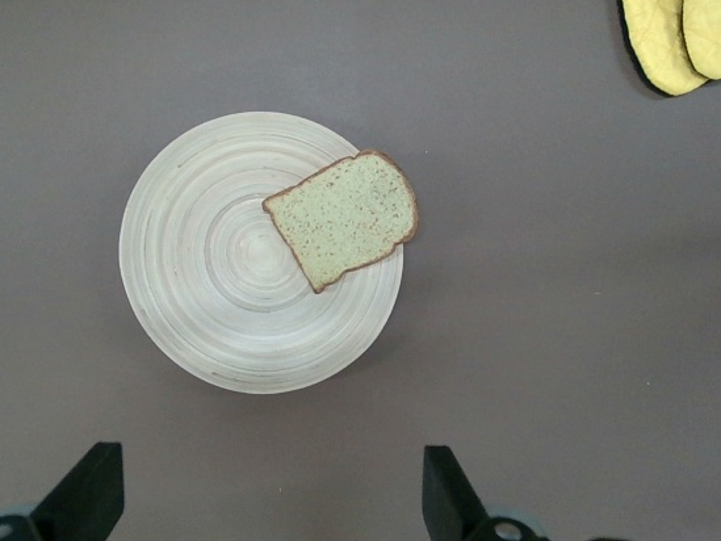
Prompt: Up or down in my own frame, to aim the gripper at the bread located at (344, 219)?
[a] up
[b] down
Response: [a] up

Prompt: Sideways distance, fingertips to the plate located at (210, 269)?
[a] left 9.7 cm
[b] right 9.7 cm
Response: [a] left 9.7 cm

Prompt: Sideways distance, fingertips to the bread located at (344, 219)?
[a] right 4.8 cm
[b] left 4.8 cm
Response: [a] right 4.8 cm

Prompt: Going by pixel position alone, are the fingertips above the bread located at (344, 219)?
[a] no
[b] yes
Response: [a] no

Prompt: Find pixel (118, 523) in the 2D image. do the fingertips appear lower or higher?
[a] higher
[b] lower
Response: [a] higher

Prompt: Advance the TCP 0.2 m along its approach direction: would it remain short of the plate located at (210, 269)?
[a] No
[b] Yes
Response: [b] Yes

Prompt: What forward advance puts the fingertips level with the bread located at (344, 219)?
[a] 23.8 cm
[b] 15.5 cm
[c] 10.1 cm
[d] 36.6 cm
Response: [d] 36.6 cm

